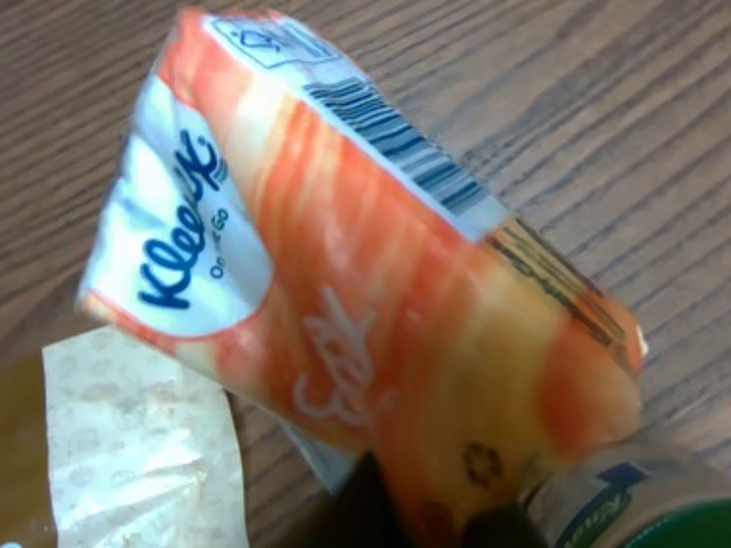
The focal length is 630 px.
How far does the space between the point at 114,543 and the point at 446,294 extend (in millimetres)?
124

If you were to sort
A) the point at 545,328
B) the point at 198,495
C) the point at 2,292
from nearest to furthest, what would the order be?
the point at 545,328 < the point at 198,495 < the point at 2,292

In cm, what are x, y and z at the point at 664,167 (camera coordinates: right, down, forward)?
(8.8, -3.1, 17.6)

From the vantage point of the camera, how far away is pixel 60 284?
0.618 ft

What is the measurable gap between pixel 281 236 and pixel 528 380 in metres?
0.035

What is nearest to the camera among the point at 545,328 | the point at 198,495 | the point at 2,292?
the point at 545,328

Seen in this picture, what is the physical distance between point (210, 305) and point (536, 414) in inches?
1.74

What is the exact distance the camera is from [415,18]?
186mm

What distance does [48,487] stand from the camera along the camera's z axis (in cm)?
16.0

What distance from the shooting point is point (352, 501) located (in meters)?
0.077

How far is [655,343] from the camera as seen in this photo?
0.172 metres

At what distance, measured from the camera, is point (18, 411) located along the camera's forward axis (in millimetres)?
172

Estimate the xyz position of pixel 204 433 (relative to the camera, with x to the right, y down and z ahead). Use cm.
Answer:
(-4.2, 4.2, 16.7)

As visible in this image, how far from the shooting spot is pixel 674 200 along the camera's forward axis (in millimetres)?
174

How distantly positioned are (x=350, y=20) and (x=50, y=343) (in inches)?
5.07

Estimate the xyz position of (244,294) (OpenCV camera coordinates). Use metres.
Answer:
(-0.015, 0.003, 0.083)

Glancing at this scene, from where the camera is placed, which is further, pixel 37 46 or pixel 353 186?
pixel 37 46

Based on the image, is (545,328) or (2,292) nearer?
(545,328)

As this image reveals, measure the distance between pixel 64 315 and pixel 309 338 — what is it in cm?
13.4

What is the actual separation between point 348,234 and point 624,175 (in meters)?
0.130

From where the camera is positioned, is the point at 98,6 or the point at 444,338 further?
the point at 98,6

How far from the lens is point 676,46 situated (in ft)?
0.585

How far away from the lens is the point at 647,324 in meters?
0.172
